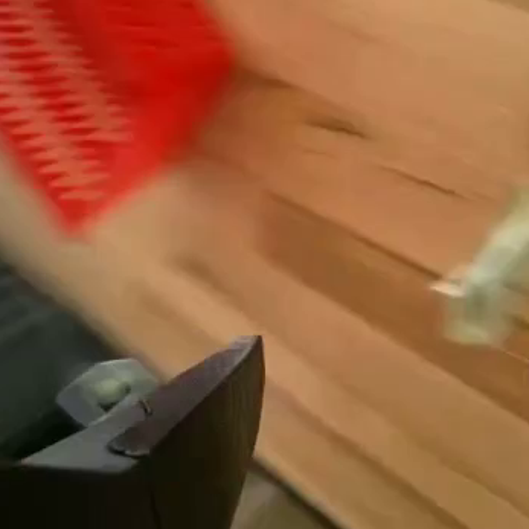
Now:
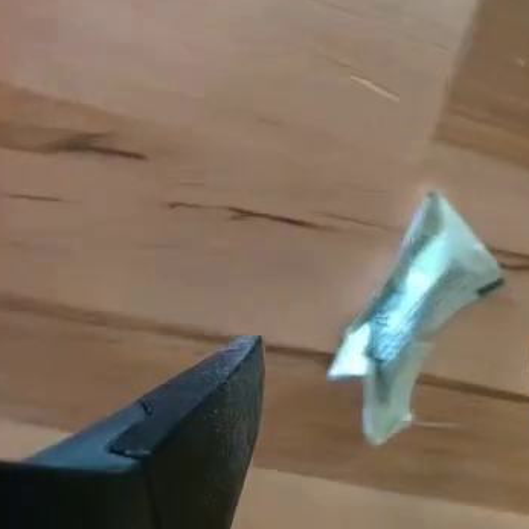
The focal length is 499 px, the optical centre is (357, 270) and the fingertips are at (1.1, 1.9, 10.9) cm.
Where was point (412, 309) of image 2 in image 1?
[503, 264]
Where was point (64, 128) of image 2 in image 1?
[335, 117]
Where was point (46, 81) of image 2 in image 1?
[330, 91]
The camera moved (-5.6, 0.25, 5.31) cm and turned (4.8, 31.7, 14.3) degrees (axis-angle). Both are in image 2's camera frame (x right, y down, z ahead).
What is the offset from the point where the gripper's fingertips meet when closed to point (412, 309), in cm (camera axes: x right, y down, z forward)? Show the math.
Match in image 1: (503, 264)
Lens distortion: small
With the camera's turn undone = (503, 264) rotated by (-4.8, -31.7, -14.3) degrees = (222, 306)
Parallax in x = 222 − 412 = -190 px
Pixels from centre = 222 − 357 = -135 px
Depth = (focal length × move right − pixels from centre × move ahead) / parallax = (499 × (-5.6) − (-135) × 5.31) / (-190) = (-2794.4 − (-716.85)) / (-190) = -2077.55 / (-190) = 10.9 cm
Right of the camera = (x − centre x) × depth / focal length = (412 − 357) × 10.9 / 499 = 1.2 cm
Down from the camera = (y − centre y) × depth / focal length = (309 − 270) × 10.9 / 499 = 0.9 cm
From the fingertips = (right, down, depth) − fingertips = (1.2, 0.9, 10.9) − (1.1, 1.9, 10.9) = (0.1, -1.0, 0.0) cm
Between the fingers? yes
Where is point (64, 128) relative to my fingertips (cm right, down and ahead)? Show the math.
Match in image 1: (335, 117)
Lens distortion: small
With the camera's turn undone = (335, 117) rotated by (-4.8, -31.7, -14.3) degrees = (-19, 185)
Parallax in x = -19 − 64 = -83 px
Pixels from centre = -19 − 357 = -376 px
Depth = (focal length × move right − pixels from centre × move ahead) / parallax = (499 × (-5.6) − (-376) × 5.31) / (-83) = (-2794.4 − (-1996.56)) / (-83) = -797.84 / (-83) = 9.6 cm
Right of the camera = (x − centre x) × depth / focal length = (64 − 357) × 9.6 / 499 = -5.6 cm
Down from the camera = (y − centre y) × depth / focal length = (128 − 270) × 9.6 / 499 = -2.7 cm
From the fingertips = (right, down, depth) − fingertips = (-5.6, -2.7, 9.6) − (1.1, 1.9, 10.9) = (-6.7, -4.6, -1.3) cm
Between the fingers? no
